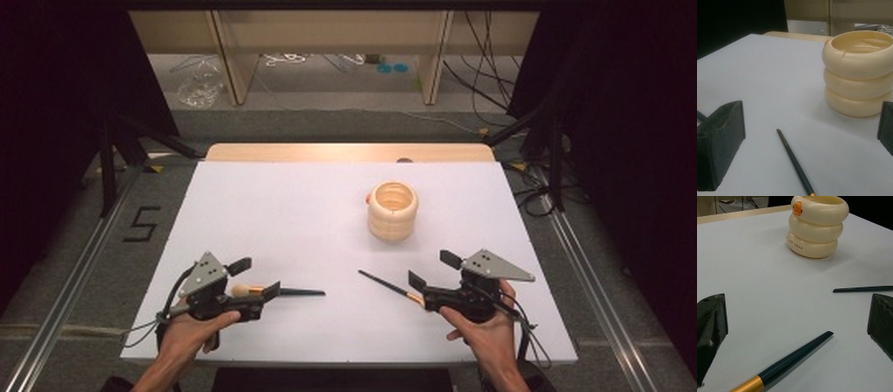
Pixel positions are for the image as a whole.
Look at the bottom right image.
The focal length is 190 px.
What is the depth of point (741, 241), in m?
0.378
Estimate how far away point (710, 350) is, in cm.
7.7
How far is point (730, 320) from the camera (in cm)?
22.6
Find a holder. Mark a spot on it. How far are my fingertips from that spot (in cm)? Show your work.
Where the fingertips would meet: pixel (799, 303), depth ≈ 11.4 cm
Holder: pixel (816, 223), depth ≈ 31.1 cm
Ahead = object depth − fingertip depth = 31.1 − 11.4 = 19.7 cm
Right of the fingertips ≈ 4.6 cm
Down from the fingertips ≈ -11.9 cm
Straight-line distance = √(ahead² + right² + down²) = √(19.7² + 4.6² + (-11.9)²) = 23.5 cm
